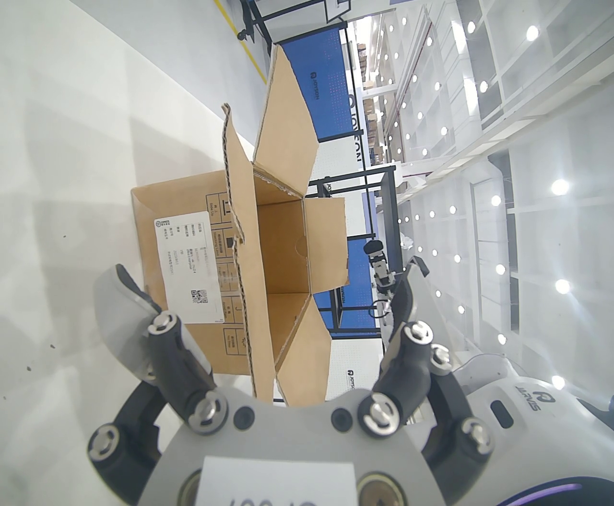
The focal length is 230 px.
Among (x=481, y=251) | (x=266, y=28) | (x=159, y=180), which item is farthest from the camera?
(x=481, y=251)

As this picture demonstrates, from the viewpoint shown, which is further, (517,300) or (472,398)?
(517,300)

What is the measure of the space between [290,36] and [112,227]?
4.106m

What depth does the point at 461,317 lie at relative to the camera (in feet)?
16.578

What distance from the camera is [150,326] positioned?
0.263 feet

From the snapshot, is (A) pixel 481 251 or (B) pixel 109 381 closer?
(B) pixel 109 381

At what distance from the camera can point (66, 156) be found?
0.690 ft

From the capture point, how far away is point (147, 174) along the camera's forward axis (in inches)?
11.81

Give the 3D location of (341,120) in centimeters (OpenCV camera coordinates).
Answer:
(66.2, -187.2, 307.5)

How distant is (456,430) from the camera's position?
0.062 meters

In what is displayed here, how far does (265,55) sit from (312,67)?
669 mm

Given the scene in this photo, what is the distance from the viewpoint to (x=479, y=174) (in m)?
4.205

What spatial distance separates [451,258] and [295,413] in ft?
20.620

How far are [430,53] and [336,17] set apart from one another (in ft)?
8.415

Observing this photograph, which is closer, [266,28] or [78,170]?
[78,170]

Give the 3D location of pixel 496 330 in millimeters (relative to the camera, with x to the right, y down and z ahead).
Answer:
(3976, 1440, 4259)

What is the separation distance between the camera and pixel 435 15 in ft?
11.512

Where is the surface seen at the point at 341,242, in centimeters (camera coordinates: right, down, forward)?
(11.0, -3.3, 51.9)

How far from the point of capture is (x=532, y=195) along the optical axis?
343.2 centimetres

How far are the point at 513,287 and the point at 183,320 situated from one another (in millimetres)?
5500

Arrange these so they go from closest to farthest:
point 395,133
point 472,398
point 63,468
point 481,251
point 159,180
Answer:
point 63,468
point 159,180
point 472,398
point 481,251
point 395,133

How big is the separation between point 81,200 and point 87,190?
1.3cm

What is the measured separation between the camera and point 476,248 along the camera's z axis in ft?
14.775
